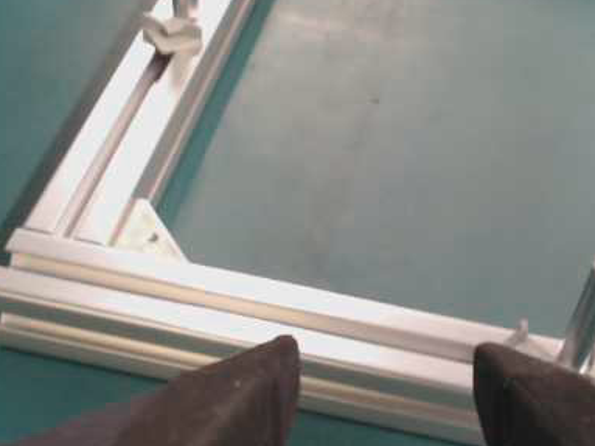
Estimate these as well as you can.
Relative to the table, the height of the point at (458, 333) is 2.4 centimetres.
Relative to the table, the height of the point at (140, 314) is 2.4 centimetres.
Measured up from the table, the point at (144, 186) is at 1.6 centimetres.
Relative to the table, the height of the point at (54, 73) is 0.0 centimetres.
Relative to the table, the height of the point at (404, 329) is 2.5 centimetres.
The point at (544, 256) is 0.0 centimetres above the table.
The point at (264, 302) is 2.5 centimetres above the table.
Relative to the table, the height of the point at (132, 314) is 2.4 centimetres.
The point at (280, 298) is 2.5 centimetres above the table.
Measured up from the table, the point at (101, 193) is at 1.9 centimetres.
